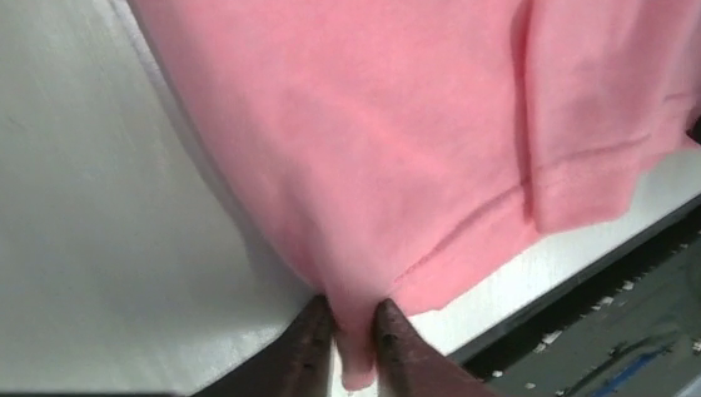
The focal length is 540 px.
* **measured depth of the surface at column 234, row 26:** 108mm
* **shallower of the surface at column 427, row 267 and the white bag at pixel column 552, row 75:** not in this picture
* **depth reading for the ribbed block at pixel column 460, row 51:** not in this picture
